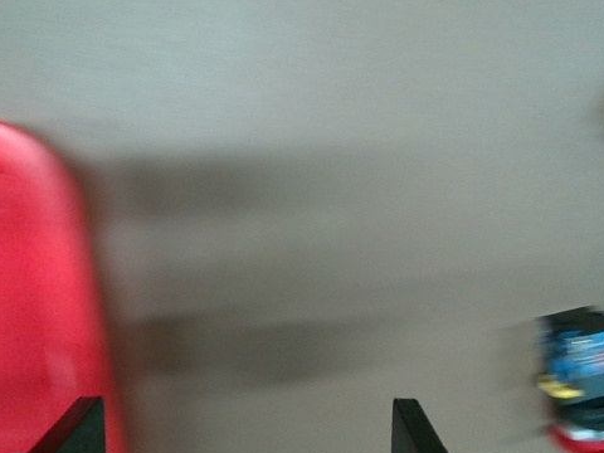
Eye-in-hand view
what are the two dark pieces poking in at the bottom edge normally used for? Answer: gripping and picking things up
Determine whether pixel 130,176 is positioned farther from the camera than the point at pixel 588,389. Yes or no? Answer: No.
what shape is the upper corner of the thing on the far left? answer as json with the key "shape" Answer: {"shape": "rounded"}
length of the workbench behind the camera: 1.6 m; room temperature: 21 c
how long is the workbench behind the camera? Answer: the workbench behind the camera is 1.6 m long.
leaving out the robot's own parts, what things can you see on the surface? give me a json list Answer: ["red object with a rounded edge", "small black, blue and yellow item with red at the bottom"]
